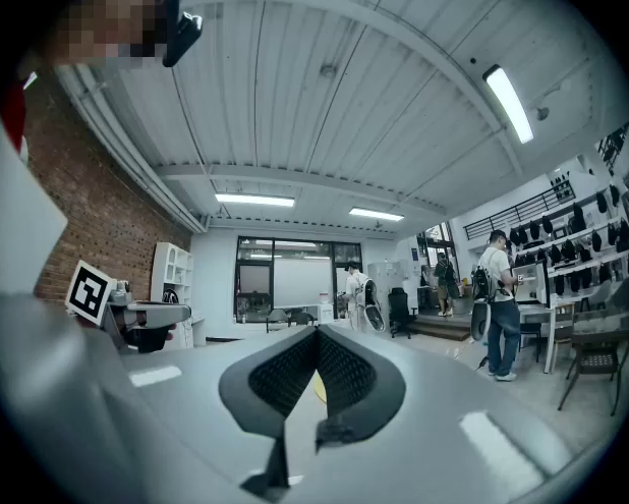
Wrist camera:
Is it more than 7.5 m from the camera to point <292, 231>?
nope
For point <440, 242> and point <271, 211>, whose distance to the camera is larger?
Point <440, 242>, I'd say.
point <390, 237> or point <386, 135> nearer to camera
Should be point <386, 135>.
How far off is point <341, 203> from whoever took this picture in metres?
It's roughly 2.90 m from the lens.
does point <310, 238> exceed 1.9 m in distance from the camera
yep
